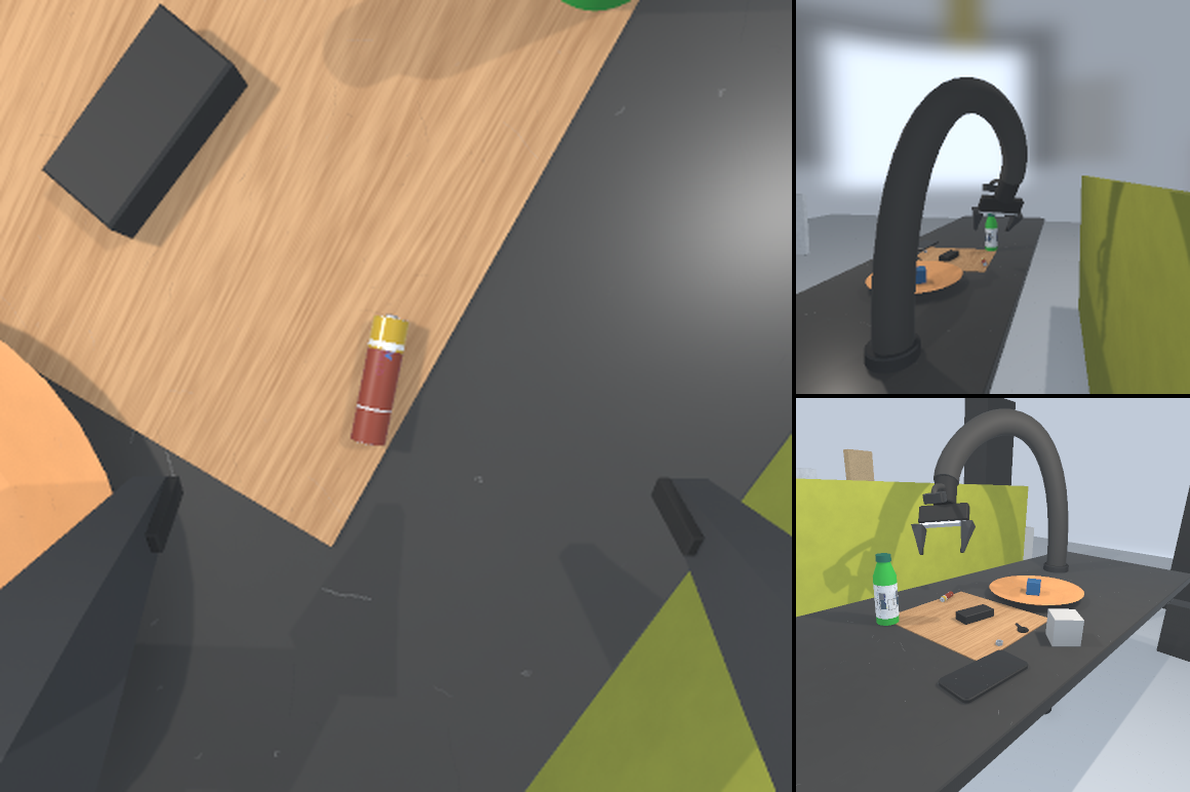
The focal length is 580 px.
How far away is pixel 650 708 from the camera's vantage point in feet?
1.939

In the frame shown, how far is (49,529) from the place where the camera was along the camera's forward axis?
0.798 ft

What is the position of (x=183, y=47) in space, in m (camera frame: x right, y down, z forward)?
(-0.082, -0.134, 0.217)

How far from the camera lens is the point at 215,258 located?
240 mm

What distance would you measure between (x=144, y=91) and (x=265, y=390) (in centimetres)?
12.6

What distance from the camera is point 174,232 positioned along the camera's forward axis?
241 millimetres

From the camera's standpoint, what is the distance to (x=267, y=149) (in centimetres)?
23.7

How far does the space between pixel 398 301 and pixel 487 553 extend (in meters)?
0.109

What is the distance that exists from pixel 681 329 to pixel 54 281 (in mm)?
261

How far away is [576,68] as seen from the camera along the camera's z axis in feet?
0.745

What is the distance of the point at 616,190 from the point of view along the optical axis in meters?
0.230

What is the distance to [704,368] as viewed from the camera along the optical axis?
23.1 centimetres

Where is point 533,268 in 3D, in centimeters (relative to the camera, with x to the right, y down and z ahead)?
(5.4, -5.0, 23.4)

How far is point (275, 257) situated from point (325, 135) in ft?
0.173

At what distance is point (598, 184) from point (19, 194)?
24.5 centimetres

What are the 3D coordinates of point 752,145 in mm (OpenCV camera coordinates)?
(132, -93, 226)

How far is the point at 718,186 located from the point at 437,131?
0.108 m

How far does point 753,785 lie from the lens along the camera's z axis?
1.452ft
